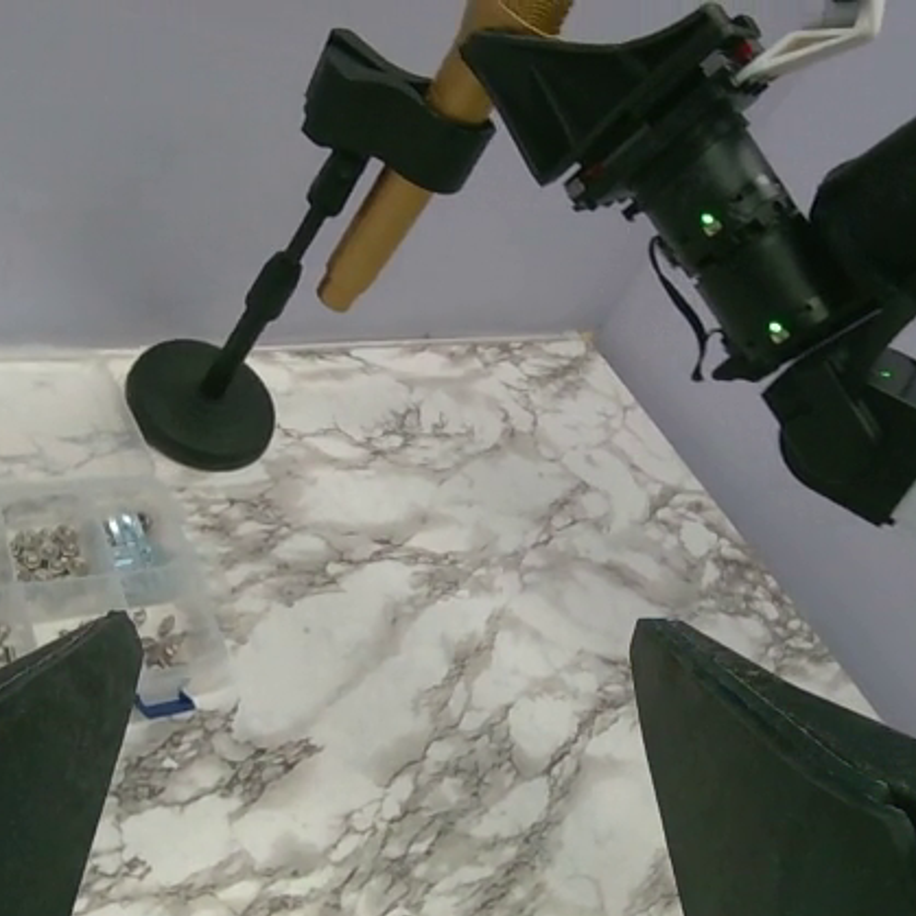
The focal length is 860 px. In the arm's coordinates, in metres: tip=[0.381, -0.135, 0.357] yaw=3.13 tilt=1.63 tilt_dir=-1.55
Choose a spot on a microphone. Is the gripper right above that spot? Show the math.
Microphone: pixel (377, 219)
Going straight down, the gripper lands: below the image
Offset right in the image ≈ 0.029 m
Offset up in the image ≈ 0.380 m
Image right, in the arm's axes = (cos(yaw), sin(yaw)) = (cos(3.13), sin(3.13)) = (-1.000, 0.012)
Image up, in the arm's axes = (-sin(yaw), cos(yaw)) = (-0.012, -1.000)
Move = offset right * image right + offset up * image up = 0.029 * (-1.000, 0.012) + 0.380 * (-0.012, -1.000) = (-0.034, -0.380) m
Target = tip + move = (0.381, -0.135) + (-0.034, -0.380) = (0.347, -0.515) m
Length of the move = sqrt((-0.034)^2 + (-0.380)^2) = 0.382 m
Lined up (within 0.02 m)? 0.382 >= 0.02, so no
